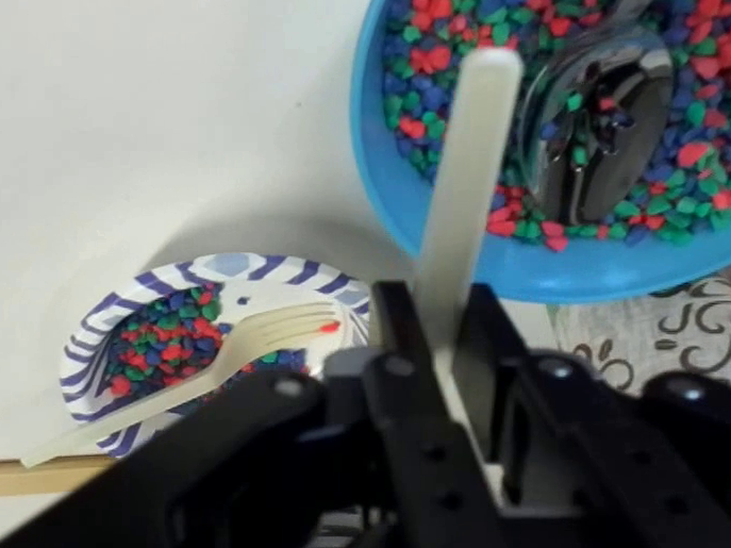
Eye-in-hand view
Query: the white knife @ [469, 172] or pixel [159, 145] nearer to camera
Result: the white knife @ [469, 172]
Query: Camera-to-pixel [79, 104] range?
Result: about 265 millimetres
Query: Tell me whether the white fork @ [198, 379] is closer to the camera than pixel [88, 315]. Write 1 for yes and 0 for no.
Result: 0
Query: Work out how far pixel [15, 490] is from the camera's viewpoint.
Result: about 403 millimetres
